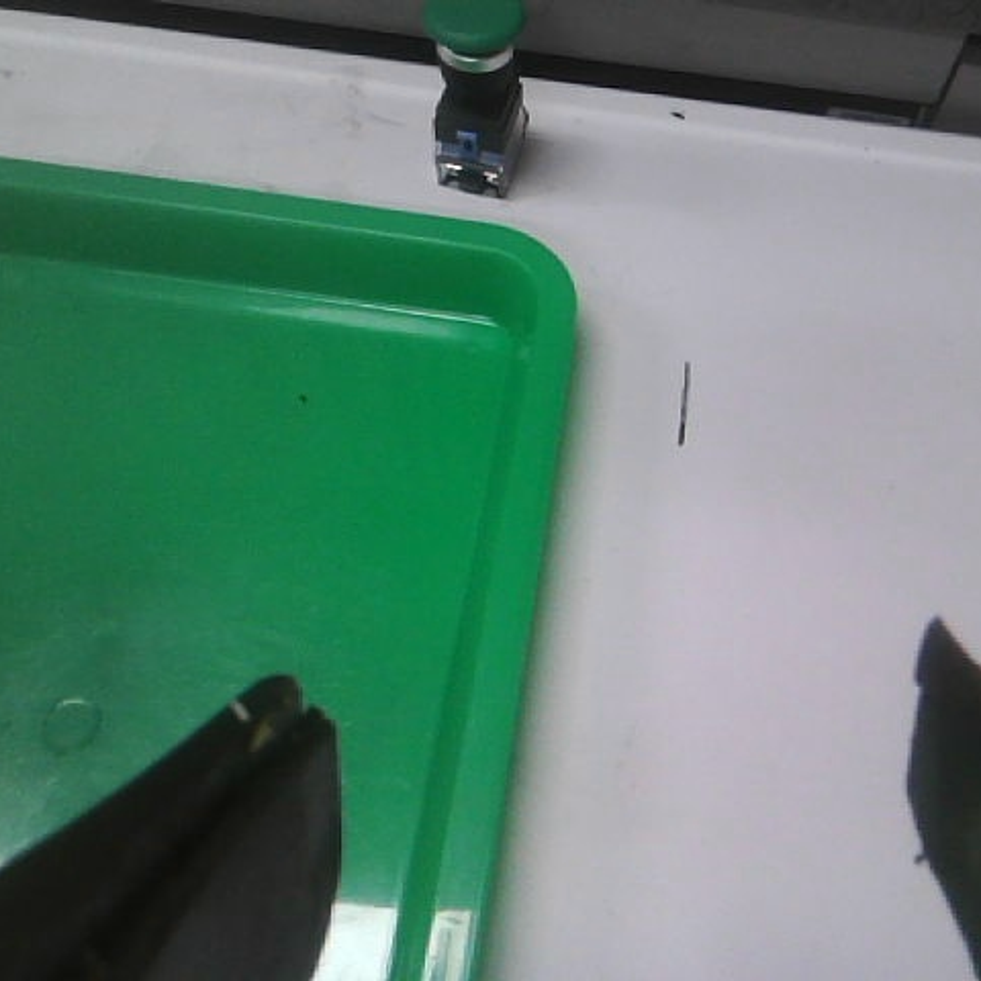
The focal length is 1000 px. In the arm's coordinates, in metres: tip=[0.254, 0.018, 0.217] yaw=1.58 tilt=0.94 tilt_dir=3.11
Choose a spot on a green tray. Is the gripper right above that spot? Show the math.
Green tray: at (256, 424)
Going straight down, the gripper lands at: (587, 968)
Offset right in the image ≈ -0.116 m
Offset up in the image ≈ 0.173 m
Image right, in the arm's axes = (cos(yaw), sin(yaw)) = (cos(1.58), sin(1.58)) = (-0.009, 1.000)
Image up, in the arm's axes = (-sin(yaw), cos(yaw)) = (-1.000, -0.009)
Move = offset right * image right + offset up * image up = -0.116 * (-0.009, 1.000) + 0.173 * (-1.000, -0.009) = (-0.172, -0.118) m
Goal = tip + move = (0.254, 0.018) + (-0.172, -0.118) = (0.082, -0.100) m
Distance to move = sqrt((-0.172)^2 + (-0.118)^2) = 0.209 m
Lined up (within 0.02 m)? 0.209 >= 0.02, so no
